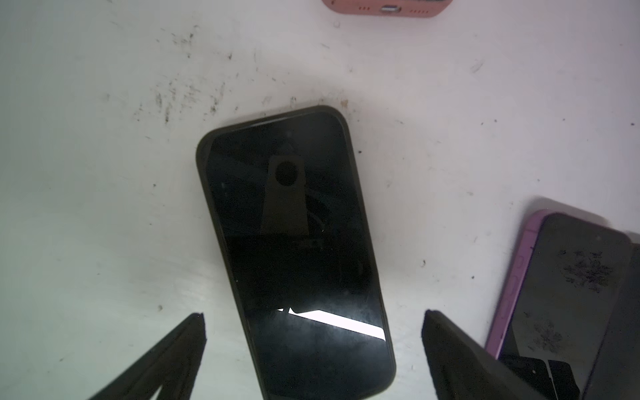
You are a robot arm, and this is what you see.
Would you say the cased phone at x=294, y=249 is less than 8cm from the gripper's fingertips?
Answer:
yes
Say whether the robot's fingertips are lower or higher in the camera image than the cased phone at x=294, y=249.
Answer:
lower
